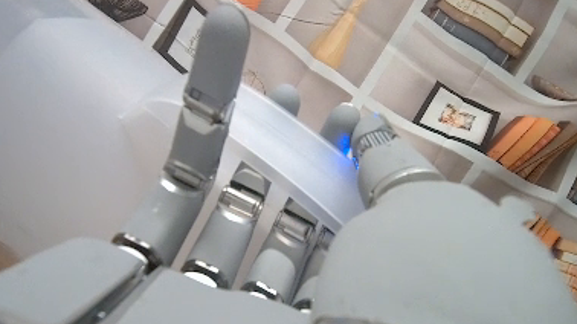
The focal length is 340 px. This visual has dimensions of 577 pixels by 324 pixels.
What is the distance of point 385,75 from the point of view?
1.836 ft

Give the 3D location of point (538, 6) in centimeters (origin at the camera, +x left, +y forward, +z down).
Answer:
(-40.0, 58.4, -22.5)

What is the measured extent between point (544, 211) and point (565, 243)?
0.189 feet

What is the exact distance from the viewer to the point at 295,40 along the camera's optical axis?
0.555 m

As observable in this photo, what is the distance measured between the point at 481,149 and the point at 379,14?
0.253 meters

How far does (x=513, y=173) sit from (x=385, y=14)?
1.005 feet

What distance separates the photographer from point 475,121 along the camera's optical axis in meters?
0.541

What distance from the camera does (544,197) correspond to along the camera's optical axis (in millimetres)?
546

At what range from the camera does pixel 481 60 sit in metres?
0.578

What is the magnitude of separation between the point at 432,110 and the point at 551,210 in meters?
0.244

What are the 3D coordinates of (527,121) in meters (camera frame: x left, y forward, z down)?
(-0.362, 0.529, -0.054)

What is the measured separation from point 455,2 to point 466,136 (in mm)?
215

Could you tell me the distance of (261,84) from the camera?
54.6 cm

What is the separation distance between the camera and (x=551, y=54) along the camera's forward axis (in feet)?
1.899

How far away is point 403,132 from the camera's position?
20.72 inches

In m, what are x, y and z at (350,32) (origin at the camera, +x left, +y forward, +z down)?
(-0.098, 0.569, -0.184)

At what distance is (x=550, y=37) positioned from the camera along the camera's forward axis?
580 mm

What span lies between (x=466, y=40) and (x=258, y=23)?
0.336 metres
